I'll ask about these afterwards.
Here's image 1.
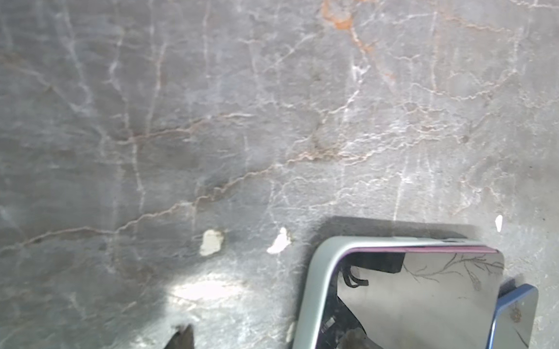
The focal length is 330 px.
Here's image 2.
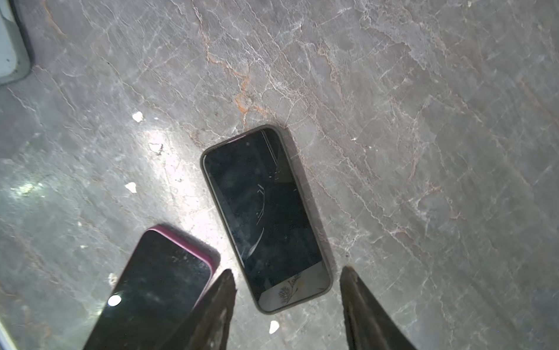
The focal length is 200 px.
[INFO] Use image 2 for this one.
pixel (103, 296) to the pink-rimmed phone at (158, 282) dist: 64mm.
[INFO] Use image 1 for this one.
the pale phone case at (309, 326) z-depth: 138mm.
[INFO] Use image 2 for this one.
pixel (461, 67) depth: 167mm.
